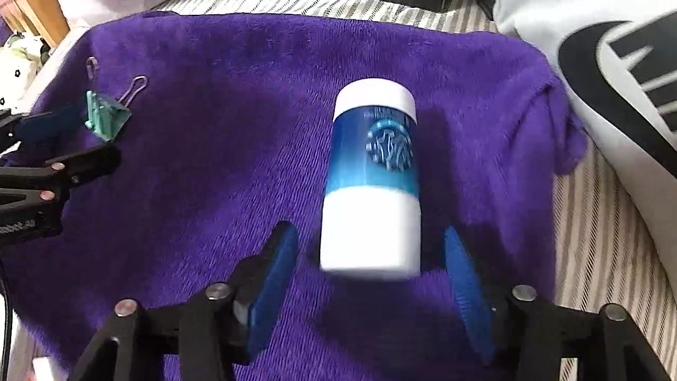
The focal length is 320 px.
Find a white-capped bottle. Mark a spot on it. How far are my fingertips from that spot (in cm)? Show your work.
Where the fingertips would meet: at (374, 235), depth: about 12.9 cm
White-capped bottle: at (371, 202), depth: about 10.5 cm
Ahead = object depth - fingertip depth = 10.5 - 12.9 = -2.4 cm
Right of the fingertips: about -0.1 cm
Down from the fingertips: about -1.8 cm
Straight-line distance = sqrt(ahead^2 + right^2 + down^2) = sqrt((-2.4)^2 + (-0.1)^2 + (-1.8)^2) = 3.0 cm
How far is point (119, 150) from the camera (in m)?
0.153
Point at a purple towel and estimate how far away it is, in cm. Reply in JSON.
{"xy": [368, 377], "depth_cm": 10.4}
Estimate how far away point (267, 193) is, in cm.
14.5
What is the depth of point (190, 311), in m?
0.063
